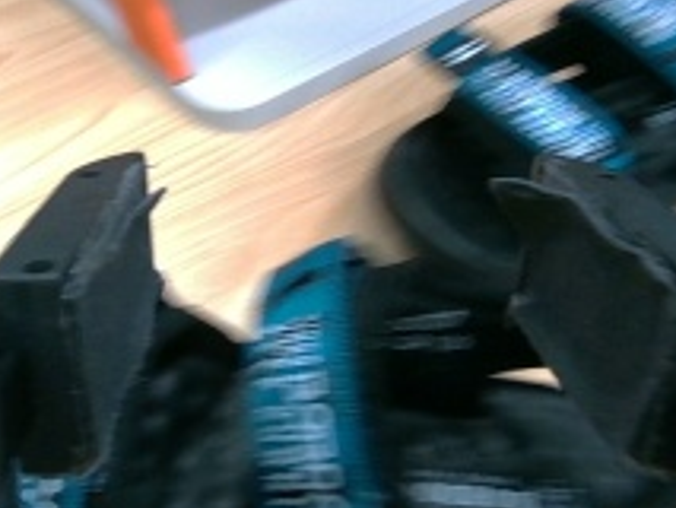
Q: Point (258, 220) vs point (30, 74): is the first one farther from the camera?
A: nope
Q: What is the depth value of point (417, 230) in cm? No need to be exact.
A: 20
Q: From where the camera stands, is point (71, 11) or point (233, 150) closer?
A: point (233, 150)
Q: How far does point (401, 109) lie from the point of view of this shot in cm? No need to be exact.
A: 30
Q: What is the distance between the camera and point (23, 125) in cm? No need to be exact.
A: 27
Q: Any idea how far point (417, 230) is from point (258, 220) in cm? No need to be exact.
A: 7
